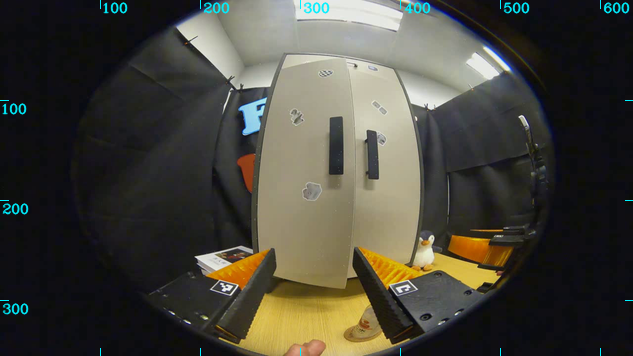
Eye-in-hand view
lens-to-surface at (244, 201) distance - 814mm
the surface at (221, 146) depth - 794mm
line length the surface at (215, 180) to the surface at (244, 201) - 223mm
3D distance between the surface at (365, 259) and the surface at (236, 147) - 924mm
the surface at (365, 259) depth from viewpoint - 115mm
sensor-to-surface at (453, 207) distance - 771mm
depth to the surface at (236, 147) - 816mm
